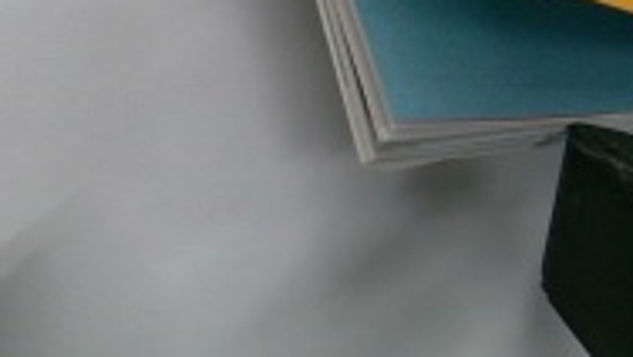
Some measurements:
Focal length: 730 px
depth of the spot at (x=392, y=180)
In inches, please. Roughly is fine. Return JSON. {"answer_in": 5}
depth of the spot at (x=11, y=163)
In inches, please. Roughly is fine. Return JSON. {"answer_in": 5}
depth of the spot at (x=244, y=62)
In inches, please. Roughly is fine. Return JSON. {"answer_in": 5}
depth of the spot at (x=372, y=271)
In inches, please. Roughly is fine. Return JSON. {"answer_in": 5}
depth of the spot at (x=537, y=136)
In inches, please. Roughly is fine. Return JSON. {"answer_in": 4}
depth of the spot at (x=223, y=180)
In inches, please. Roughly is fine. Return JSON. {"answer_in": 5}
